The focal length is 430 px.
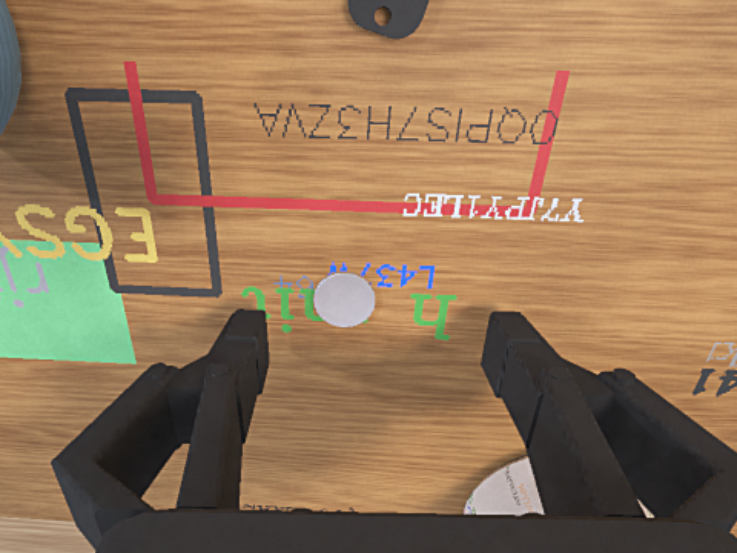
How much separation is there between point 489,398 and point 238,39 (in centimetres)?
14.1

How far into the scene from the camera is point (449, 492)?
185 mm

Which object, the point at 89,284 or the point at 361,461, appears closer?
the point at 89,284

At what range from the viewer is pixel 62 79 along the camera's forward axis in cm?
11.0

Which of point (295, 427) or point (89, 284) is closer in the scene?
point (89, 284)

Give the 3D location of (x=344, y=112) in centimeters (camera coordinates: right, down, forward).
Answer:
(-0.7, -4.4, 11.7)

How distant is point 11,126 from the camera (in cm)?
11.4

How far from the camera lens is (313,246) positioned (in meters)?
0.134

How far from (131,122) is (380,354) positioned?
0.106 metres

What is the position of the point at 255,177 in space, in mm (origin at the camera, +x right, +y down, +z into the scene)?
(-33, -29, 124)

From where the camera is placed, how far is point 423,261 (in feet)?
0.451

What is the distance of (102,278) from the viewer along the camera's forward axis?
0.447ft

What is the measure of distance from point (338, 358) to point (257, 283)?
0.131ft

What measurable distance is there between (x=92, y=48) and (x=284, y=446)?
0.487 feet

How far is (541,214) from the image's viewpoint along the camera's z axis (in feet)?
0.433

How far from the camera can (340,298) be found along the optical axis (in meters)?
0.140

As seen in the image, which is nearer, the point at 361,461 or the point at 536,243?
the point at 536,243
